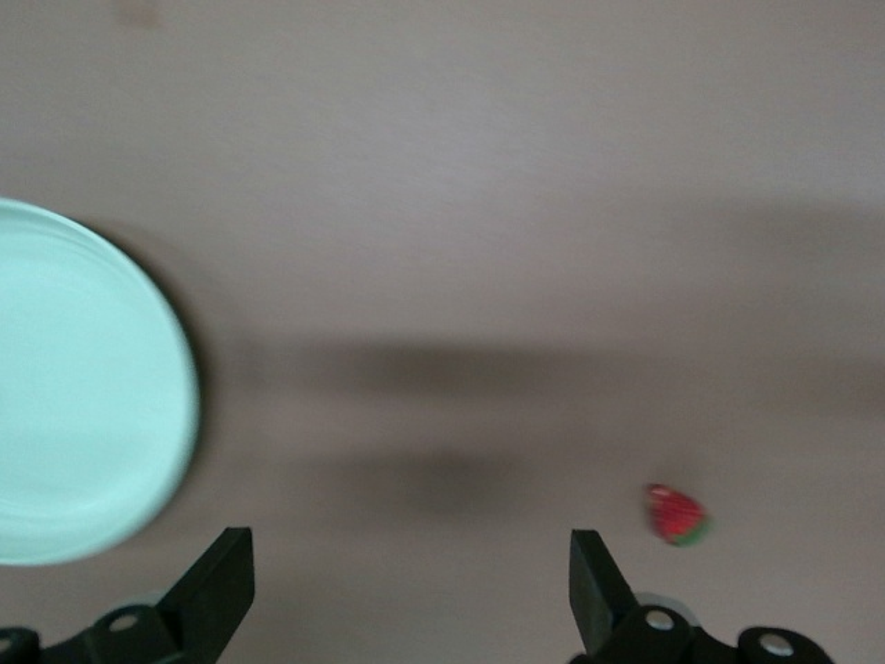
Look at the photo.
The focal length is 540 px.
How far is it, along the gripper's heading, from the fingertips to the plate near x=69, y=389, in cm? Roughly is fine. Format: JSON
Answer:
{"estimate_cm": 14}
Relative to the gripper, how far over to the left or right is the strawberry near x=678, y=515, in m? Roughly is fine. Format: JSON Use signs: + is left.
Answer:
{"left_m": -0.15}
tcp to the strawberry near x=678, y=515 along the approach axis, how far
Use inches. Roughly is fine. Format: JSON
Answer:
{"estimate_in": 6}
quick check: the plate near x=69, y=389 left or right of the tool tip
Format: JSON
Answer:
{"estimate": "left"}
